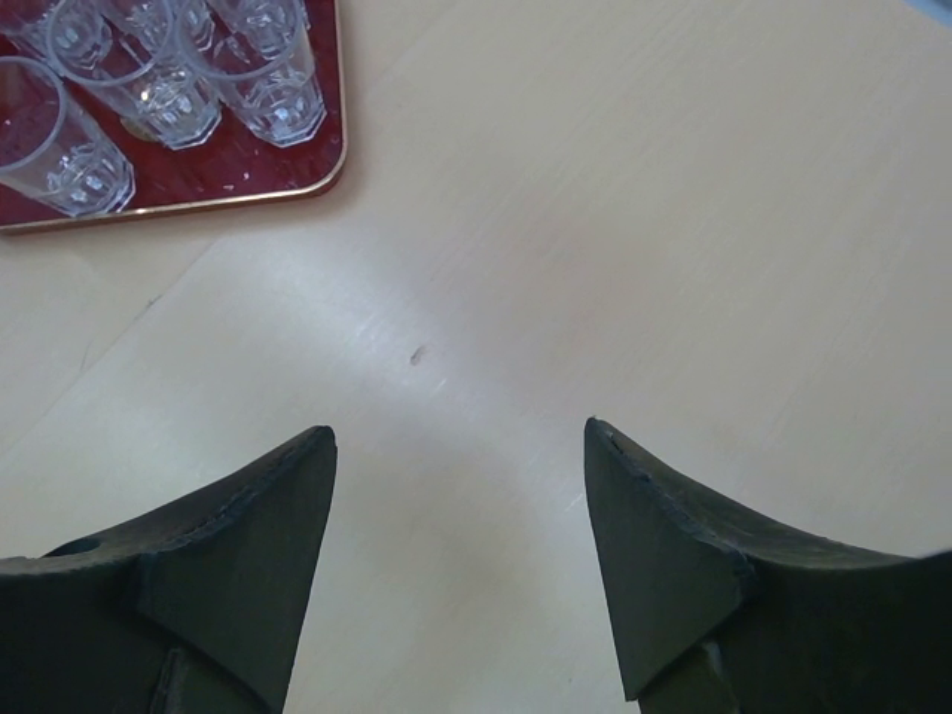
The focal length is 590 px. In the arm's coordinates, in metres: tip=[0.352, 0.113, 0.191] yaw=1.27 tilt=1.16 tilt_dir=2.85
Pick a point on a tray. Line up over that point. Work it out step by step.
Tray: at (235, 170)
Going straight down, the gripper lands at: (478, 487)
Error right in the picture ~ -0.140 m
Error up in the picture ~ 0.182 m
Picture right, in the arm's axes = (cos(yaw), sin(yaw)) = (cos(1.27), sin(1.27)) = (0.296, 0.955)
Picture up, in the arm's axes = (-sin(yaw), cos(yaw)) = (-0.955, 0.296)
Move = error right * picture right + error up * picture up = -0.140 * (0.296, 0.955) + 0.182 * (-0.955, 0.296) = (-0.215, -0.080) m
Target = tip + move = (0.352, 0.113) + (-0.215, -0.080) = (0.137, 0.033) m
Distance to move = sqrt((-0.215)**2 + (-0.080)**2) = 0.229 m
Lined up before moving (within 0.02 m)? 0.229 >= 0.02, so no
